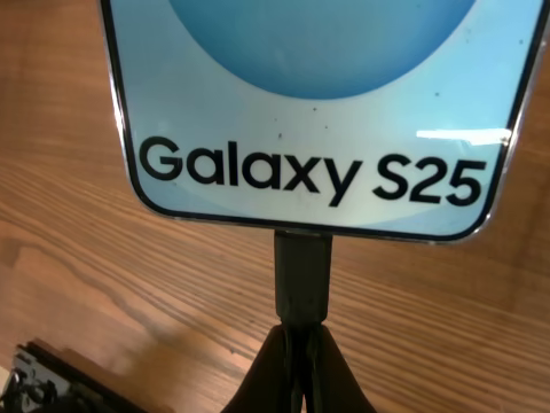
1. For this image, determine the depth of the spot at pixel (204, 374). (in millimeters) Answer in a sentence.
Relative to the camera, the spot at pixel (204, 374) sits at a depth of 402 mm.
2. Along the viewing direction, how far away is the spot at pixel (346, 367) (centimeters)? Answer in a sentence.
Looking through the camera, the spot at pixel (346, 367) is about 6.9 cm away.
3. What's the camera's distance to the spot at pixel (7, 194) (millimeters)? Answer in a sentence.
The estimated depth of the spot at pixel (7, 194) from the camera is 575 mm.
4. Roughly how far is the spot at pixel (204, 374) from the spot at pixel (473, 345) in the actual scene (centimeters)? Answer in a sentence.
The distance separating the spot at pixel (204, 374) and the spot at pixel (473, 345) is roughly 27.0 cm.
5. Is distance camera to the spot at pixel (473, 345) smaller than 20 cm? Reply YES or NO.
NO
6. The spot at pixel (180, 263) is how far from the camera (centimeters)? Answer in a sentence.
From where the picture was taken, the spot at pixel (180, 263) is about 42.3 cm away.
